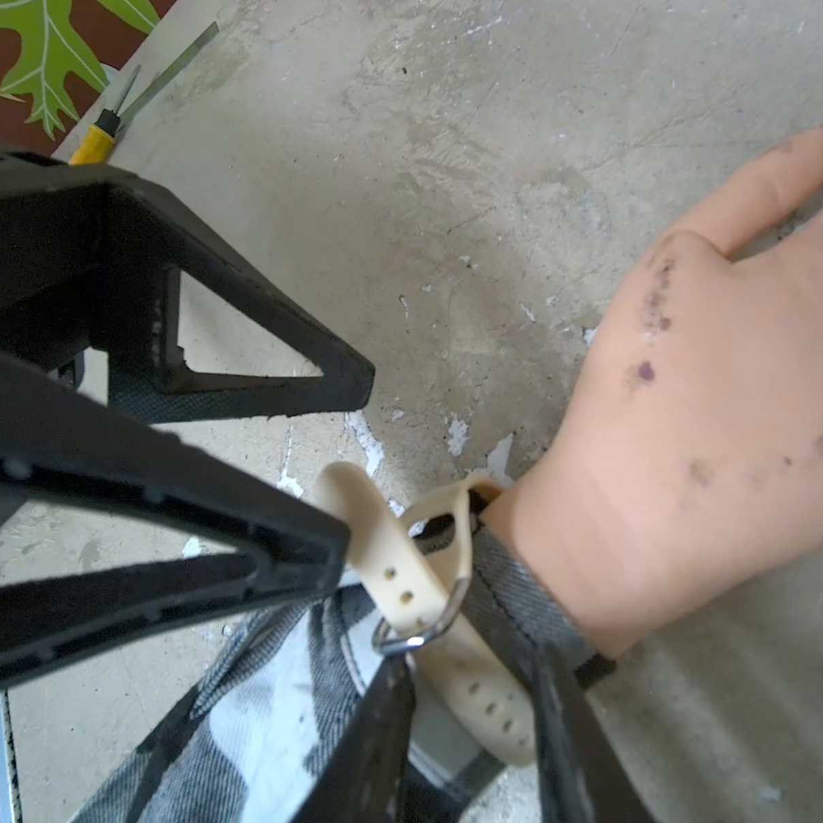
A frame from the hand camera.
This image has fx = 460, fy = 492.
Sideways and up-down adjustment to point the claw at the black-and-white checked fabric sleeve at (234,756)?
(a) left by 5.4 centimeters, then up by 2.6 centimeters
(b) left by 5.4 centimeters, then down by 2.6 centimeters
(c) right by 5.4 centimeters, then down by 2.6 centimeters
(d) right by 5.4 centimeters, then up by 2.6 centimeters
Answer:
(b)
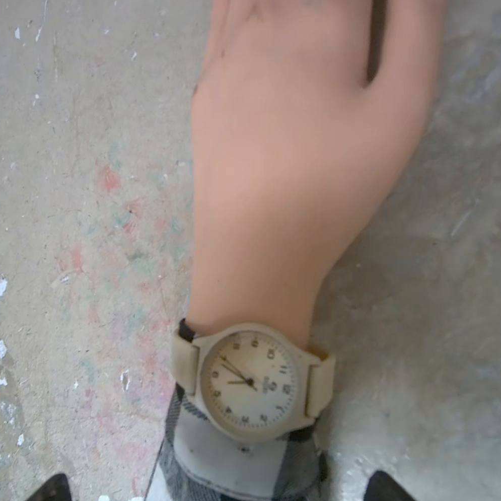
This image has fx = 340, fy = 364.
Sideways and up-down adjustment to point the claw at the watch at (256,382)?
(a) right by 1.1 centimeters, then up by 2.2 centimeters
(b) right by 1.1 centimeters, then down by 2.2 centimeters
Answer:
(a)
